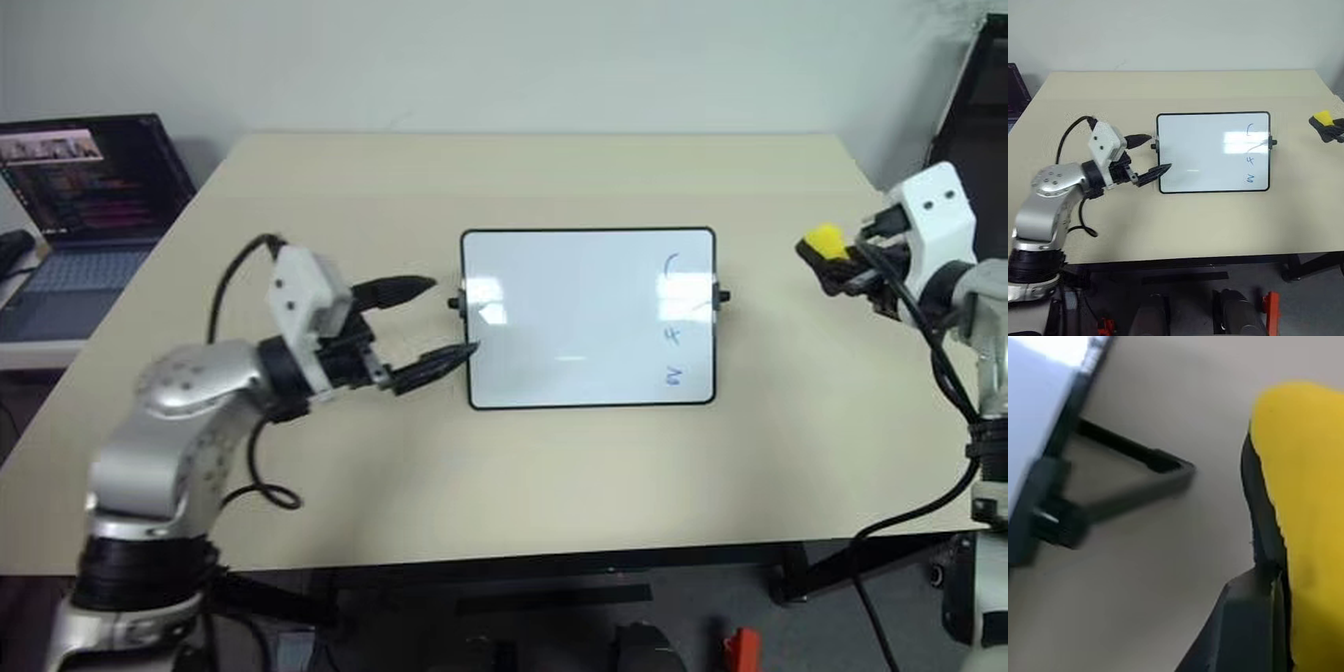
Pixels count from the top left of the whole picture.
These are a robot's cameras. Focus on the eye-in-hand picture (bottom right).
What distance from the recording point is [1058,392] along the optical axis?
0.210 m

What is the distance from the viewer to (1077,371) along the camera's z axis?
0.208 metres

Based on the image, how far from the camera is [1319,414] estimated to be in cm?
10.1

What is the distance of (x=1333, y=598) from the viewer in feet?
0.298

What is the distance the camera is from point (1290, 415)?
0.102 metres

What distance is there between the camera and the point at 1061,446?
0.212 meters

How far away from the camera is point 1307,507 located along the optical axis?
96 millimetres

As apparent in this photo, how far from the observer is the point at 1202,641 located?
0.256 ft

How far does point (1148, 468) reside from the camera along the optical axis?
28.7 cm
